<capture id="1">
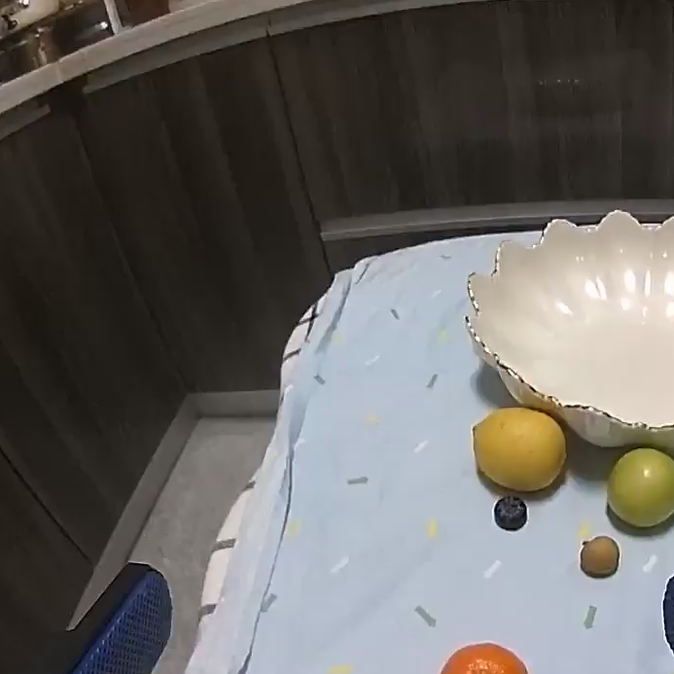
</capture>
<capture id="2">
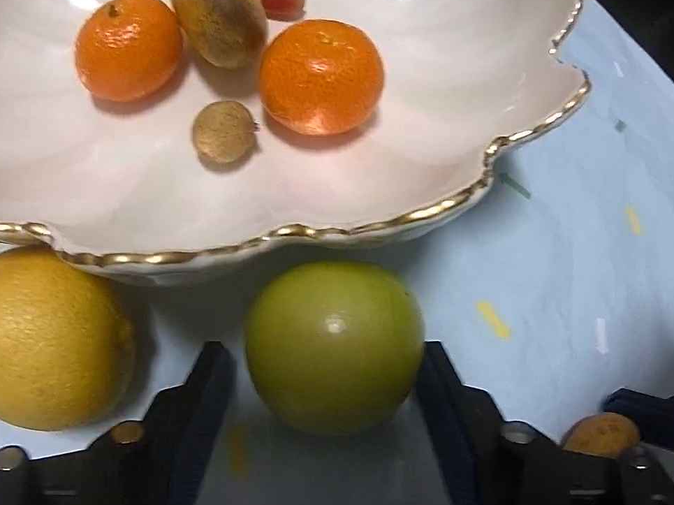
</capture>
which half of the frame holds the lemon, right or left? Left.
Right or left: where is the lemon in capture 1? Right.
